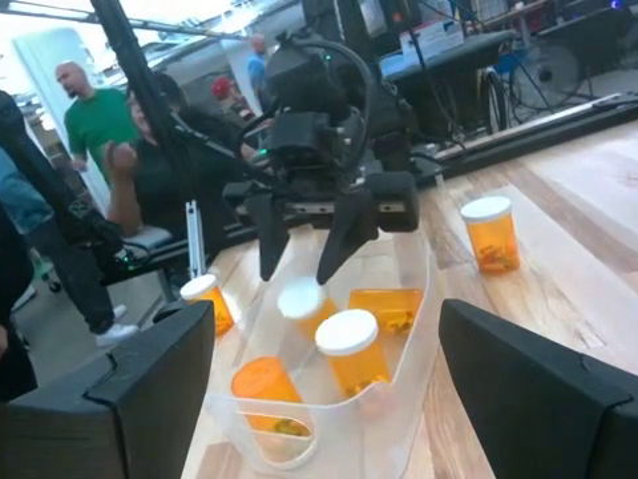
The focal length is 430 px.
From the camera, how far is the spot at (317, 297)? Tell me briefly.
Depth: 36.8 centimetres.
How far does the spot at (390, 434) sit from the spot at (154, 261)? Tell me briefly.
Roughly 68.1 centimetres in a straight line.
Estimate the distance that separates the spot at (239, 214) and the spot at (520, 269). Tell me briefly.
About 27.6 centimetres.
What's the z-distance of the spot at (390, 434) from the camera? Tell me briefly.
The camera is 28.4 centimetres from the spot at (390, 434).
how much deeper in the frame is the spot at (154, 261) than the spot at (239, 214)
Tell me briefly.
The spot at (154, 261) sits 42.5 centimetres further back.
